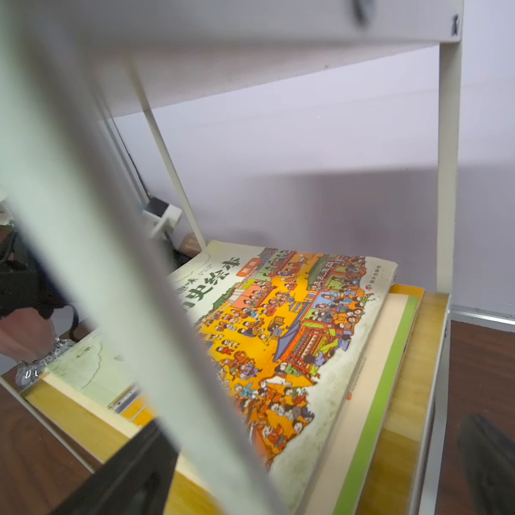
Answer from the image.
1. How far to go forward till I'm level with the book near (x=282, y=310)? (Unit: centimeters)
12.9 cm
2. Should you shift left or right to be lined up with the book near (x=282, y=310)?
left
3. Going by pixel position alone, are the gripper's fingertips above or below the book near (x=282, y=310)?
below
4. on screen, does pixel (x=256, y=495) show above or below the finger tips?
below
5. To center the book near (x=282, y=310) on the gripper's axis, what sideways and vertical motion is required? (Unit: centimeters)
left by 1.5 cm / down by 5.4 cm
